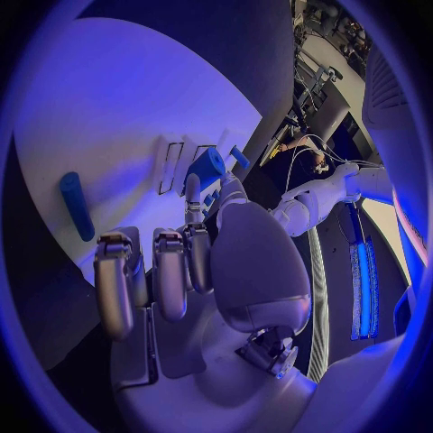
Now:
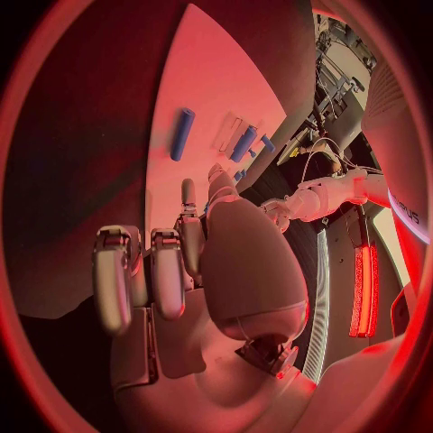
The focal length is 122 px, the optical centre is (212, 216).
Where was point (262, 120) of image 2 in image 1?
[227, 130]
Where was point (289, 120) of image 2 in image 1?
[266, 122]
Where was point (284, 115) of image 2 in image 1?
[260, 116]
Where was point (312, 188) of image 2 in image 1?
[299, 198]
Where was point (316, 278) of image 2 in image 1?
[310, 272]
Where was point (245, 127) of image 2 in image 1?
[193, 151]
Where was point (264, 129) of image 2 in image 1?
[232, 140]
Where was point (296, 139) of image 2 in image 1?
[276, 139]
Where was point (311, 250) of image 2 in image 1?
[303, 245]
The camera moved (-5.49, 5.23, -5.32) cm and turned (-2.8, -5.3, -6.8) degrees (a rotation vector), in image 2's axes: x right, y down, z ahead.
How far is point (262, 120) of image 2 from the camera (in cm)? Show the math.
Same point in image 1: (227, 130)
Lens distortion: too large to triangulate
Depth by eye ≈ 22.0 cm
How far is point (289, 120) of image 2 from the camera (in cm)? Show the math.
Same point in image 1: (266, 122)
Lens distortion: too large to triangulate
Depth by eye ≈ 33.4 cm
